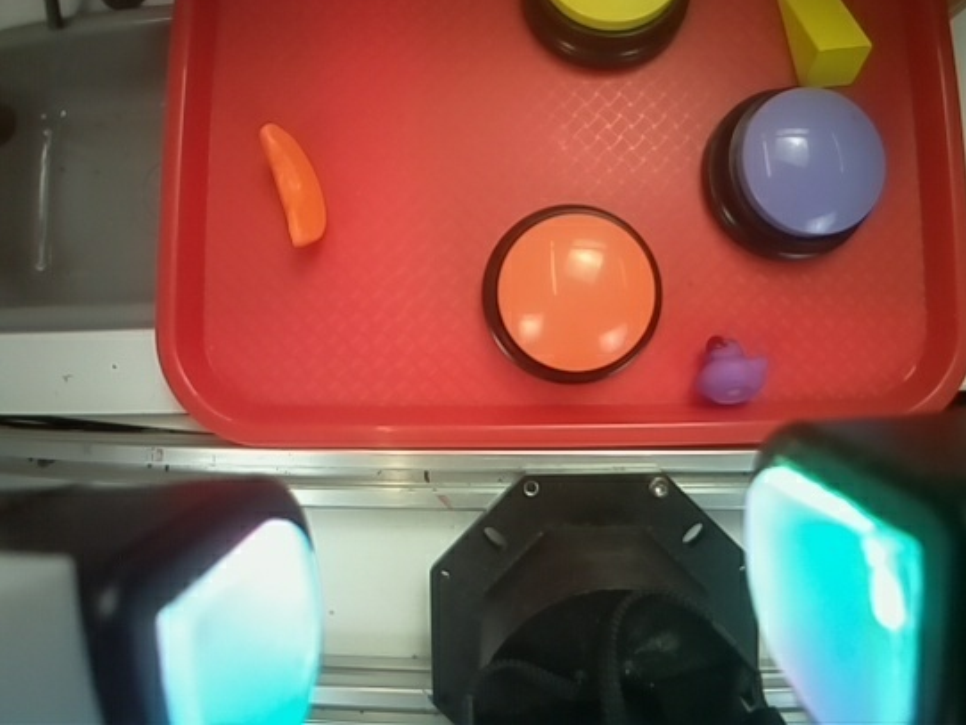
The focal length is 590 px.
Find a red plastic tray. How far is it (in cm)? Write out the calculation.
Location: (348, 2)
Endpoints: (166, 159), (961, 159)
Size in the image = 961 - 166 = 795 px
Real size ≈ 41.0 cm
Distance from the camera = focal length * real size / size in the image = 590 * 41.0 / 795 = 30.4 cm
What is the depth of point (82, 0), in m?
0.30
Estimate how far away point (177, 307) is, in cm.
28.3
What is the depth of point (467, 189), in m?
0.30
